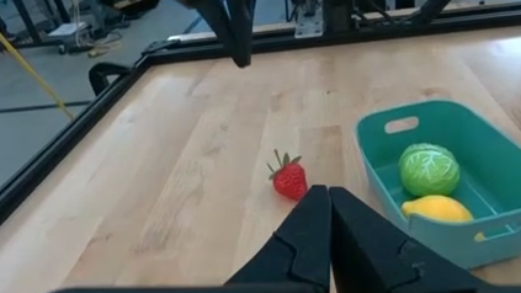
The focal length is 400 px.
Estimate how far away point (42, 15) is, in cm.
420.6
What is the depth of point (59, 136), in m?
0.522
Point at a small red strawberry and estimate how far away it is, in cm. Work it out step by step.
Position in the image: (287, 177)
Endpoints: (283, 155), (292, 198)
Size in pixels = sqrt((292 - 283)^2 + (198 - 155)^2) = 44 px
Physical size ≈ 4.3 cm
Depth = focal length * physical size / size in pixels = 400 * 4.3 / 44 = 39.1 cm
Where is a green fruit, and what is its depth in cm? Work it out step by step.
Position in the image: (428, 164)
Endpoints: (401, 171), (458, 168)
Size in pixels = sqrt((458 - 401)^2 + (171 - 168)^2) = 57 px
Physical size ≈ 4.6 cm
Depth = focal length * physical size / size in pixels = 400 * 4.6 / 57 = 32.3 cm
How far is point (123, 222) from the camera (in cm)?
37.9
